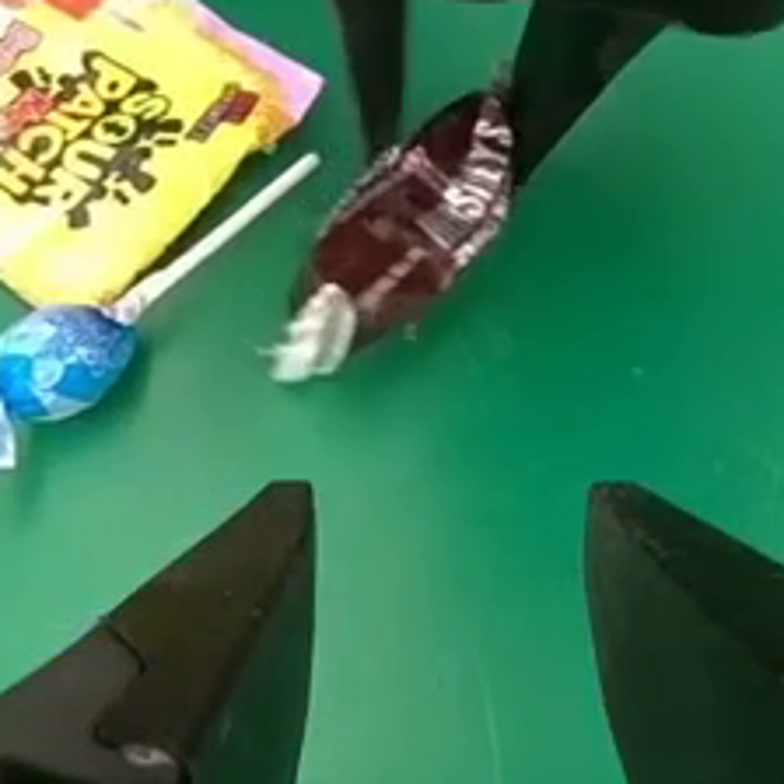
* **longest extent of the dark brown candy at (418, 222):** 0.060 m
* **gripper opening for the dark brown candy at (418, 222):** 0.026 m
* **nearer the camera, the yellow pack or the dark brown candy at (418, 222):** the dark brown candy
